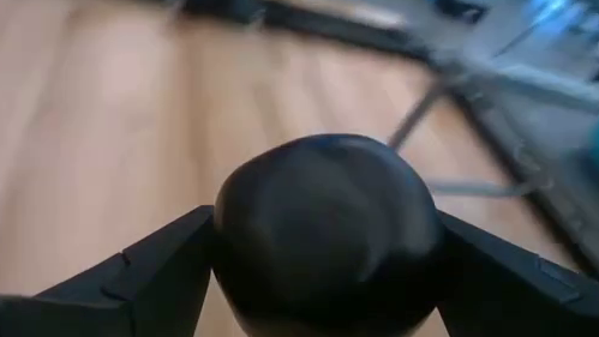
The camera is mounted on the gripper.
Q1. Estimate the distance between the camera and the point at <251, 227>. Answer in centimeters. Round it. Format: JSON
A1. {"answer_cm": 8}

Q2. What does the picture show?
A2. A dark, rounded object is held close to the camera between black gripper jaws, above a blurry wooden surface.

Q3. How far is the point at <363, 114> to the black round fruit near <324, 238>? Answer in centimeters. Round it. Format: JSON
A3. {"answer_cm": 42}

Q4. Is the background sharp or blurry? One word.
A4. Blurry

Q5. Tell me the distance between the camera and the point at <203, 320>. Answer in centimeters. Round it. Format: JSON
A5. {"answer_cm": 24}

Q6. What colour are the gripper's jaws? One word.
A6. Black

Q7. How far away does the black round fruit near <324, 238> sit from the point where this was shot? Answer in centimeters. Round it. Format: JSON
A7. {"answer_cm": 8}

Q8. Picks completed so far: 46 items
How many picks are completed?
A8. 46 items have been picked so far.

